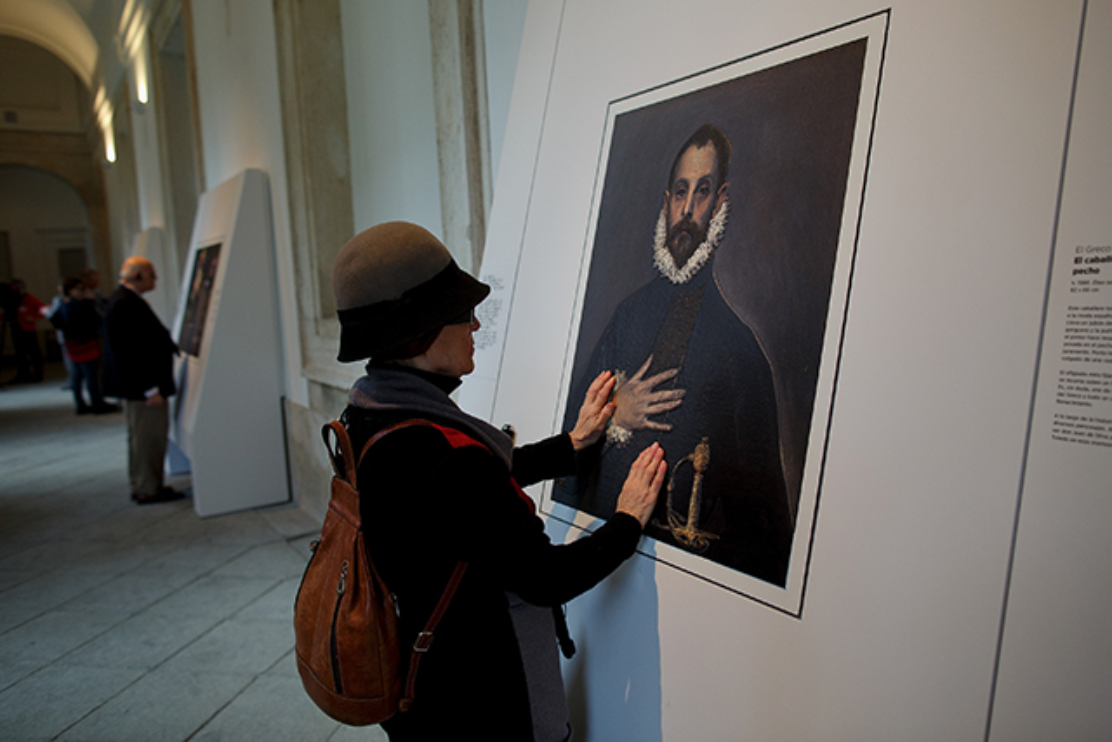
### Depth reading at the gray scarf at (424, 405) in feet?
~4.3 ft

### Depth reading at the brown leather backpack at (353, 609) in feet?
~4.2 ft

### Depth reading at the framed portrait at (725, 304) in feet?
~4.5 ft

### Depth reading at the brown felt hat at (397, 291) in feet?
~4.2 ft

